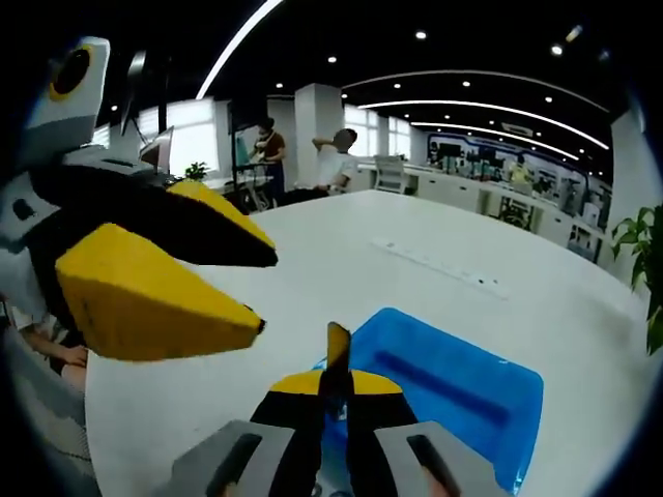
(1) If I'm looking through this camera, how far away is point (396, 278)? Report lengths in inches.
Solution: 13.3 in
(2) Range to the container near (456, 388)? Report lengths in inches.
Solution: 6.1 in
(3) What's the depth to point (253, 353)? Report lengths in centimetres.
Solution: 20.8 cm
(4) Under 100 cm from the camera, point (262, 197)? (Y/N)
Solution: N
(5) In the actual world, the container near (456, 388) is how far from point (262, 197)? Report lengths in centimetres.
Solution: 228.9 cm
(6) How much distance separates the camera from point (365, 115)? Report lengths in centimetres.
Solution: 454.2 cm
